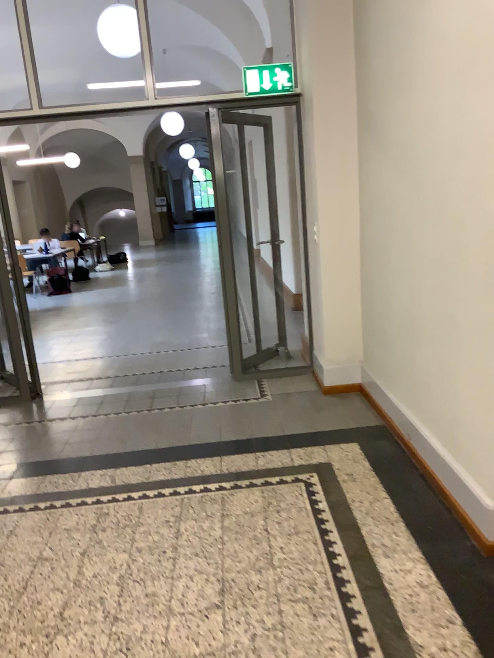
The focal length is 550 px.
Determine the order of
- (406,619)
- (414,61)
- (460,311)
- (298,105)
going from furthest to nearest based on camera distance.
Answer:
(298,105), (414,61), (460,311), (406,619)

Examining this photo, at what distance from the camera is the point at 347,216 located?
3779 millimetres

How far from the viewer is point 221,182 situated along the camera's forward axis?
416 cm

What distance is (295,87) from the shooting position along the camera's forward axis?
159 inches

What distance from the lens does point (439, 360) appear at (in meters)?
2.54

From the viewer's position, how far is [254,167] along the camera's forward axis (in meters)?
4.17

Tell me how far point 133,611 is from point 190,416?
183 centimetres

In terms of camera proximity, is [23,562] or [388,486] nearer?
[23,562]

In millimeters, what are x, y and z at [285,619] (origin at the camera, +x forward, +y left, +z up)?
(1927, -140, -1050)

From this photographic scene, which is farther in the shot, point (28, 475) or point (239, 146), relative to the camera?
point (239, 146)

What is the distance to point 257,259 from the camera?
4.36 metres

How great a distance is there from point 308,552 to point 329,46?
3085mm

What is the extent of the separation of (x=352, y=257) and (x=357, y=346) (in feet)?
2.16

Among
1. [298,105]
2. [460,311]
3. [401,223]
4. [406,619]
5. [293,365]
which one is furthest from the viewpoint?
[293,365]

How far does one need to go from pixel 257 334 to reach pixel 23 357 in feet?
6.40

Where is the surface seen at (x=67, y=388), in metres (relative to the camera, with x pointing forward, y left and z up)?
(4.52, 1.48, -0.55)

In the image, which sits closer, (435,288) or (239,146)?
(435,288)

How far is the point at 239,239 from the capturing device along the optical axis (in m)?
4.30

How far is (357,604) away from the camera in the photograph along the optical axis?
6.44 feet

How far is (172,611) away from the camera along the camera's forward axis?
2.00 metres

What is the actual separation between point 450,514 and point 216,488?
1132mm

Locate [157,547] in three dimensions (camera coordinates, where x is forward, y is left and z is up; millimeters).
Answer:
(2379, 387, -983)

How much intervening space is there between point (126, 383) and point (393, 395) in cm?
228
